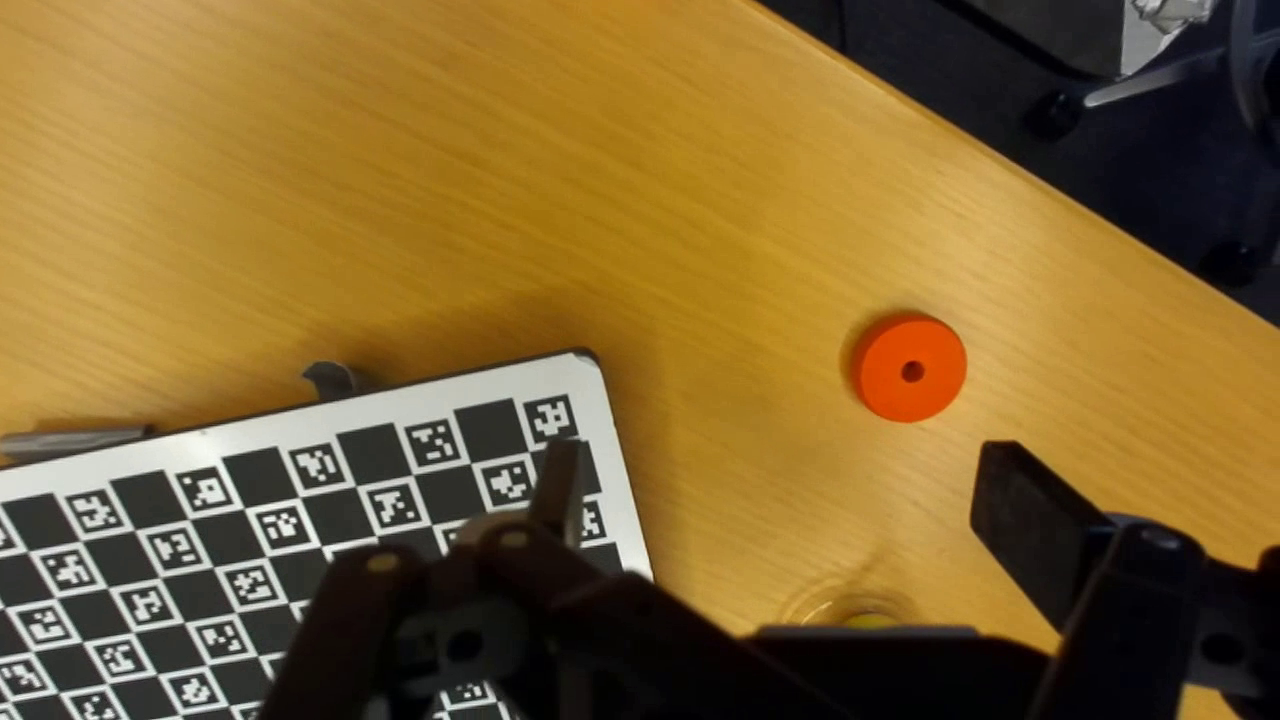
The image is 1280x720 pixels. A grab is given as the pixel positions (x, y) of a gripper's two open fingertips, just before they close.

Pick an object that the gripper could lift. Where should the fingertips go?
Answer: [[843, 428], [965, 297]]

